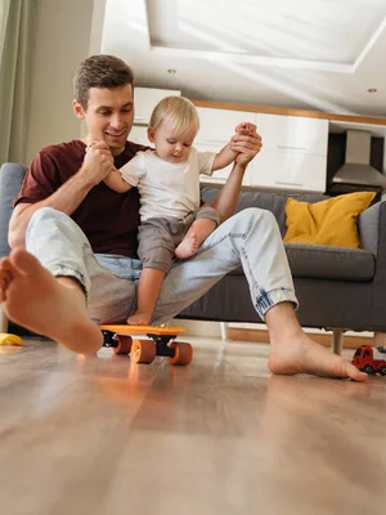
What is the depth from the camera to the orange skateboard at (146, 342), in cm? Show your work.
Opposite edges: (103, 344), (192, 348)
Real size across the view ≈ 21.3 cm
Size in the image = √((192 - 103)² + (348 - 344)²) = 89 px
Focal length ≈ 660 px
Distance = focal length × real size / size in the image = 660 × 21.3 / 89 = 158.0 cm
